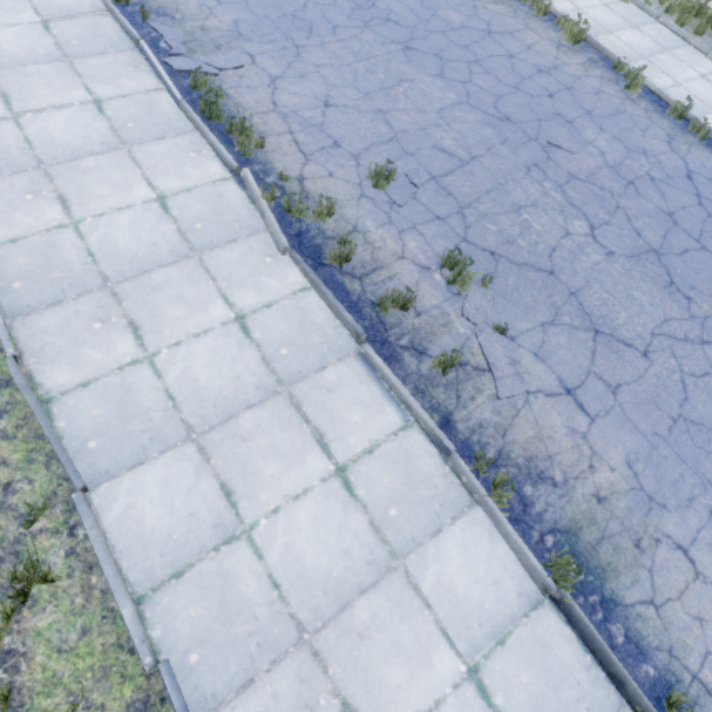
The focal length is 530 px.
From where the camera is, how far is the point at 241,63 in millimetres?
8024

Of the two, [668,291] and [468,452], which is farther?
[668,291]

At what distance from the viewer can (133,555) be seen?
4.53 metres

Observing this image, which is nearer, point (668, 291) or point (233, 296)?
point (233, 296)

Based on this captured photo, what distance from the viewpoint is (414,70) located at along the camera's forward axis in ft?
29.7

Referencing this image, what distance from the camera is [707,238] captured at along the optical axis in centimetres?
830

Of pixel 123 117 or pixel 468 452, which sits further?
pixel 123 117

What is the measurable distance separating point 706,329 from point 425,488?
192 inches

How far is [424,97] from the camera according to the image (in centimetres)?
870

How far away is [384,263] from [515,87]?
538cm

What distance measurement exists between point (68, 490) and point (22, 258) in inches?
105

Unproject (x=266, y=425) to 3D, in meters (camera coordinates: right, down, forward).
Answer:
(-0.88, 0.67, 5.35)

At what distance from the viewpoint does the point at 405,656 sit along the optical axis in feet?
15.1

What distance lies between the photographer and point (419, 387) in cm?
590

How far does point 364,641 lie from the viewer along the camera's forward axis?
4.61 m

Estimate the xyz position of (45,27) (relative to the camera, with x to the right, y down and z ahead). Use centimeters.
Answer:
(-462, -491, 766)

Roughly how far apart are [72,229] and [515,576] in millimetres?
5923

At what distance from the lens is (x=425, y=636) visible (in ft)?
15.5

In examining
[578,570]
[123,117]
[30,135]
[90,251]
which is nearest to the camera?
[578,570]

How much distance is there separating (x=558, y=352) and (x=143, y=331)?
482cm

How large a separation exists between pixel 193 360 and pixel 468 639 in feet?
12.0

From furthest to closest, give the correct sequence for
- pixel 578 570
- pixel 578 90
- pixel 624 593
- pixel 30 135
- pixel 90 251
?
pixel 578 90
pixel 30 135
pixel 90 251
pixel 624 593
pixel 578 570

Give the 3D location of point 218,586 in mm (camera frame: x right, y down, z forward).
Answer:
(-1137, 1889, 4597)
